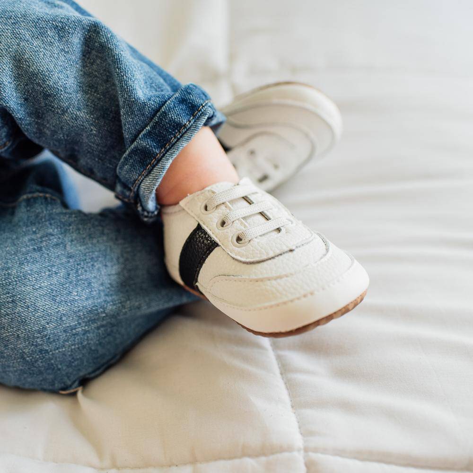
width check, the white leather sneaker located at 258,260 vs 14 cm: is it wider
Nope
